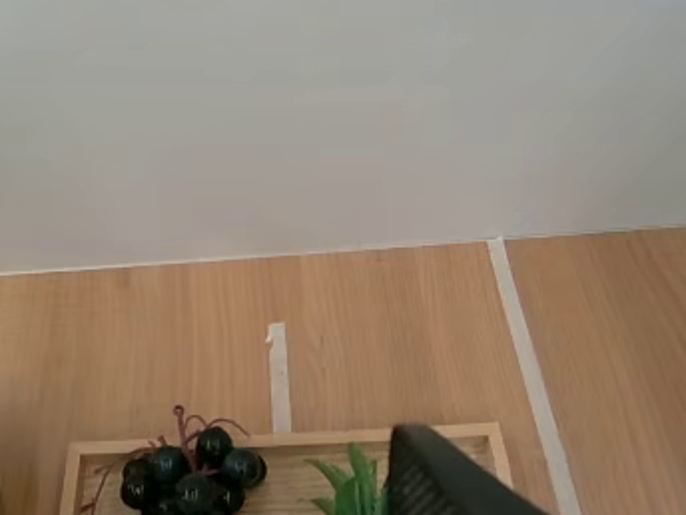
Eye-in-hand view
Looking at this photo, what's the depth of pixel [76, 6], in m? 0.383 meters
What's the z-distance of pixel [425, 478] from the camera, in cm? 10.1 centimeters
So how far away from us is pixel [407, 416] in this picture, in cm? 50.1 centimeters
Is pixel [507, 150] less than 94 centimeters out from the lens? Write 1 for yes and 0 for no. 1
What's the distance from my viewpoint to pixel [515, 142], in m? 0.502 meters
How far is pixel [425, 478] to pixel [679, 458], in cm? 44.0 centimeters
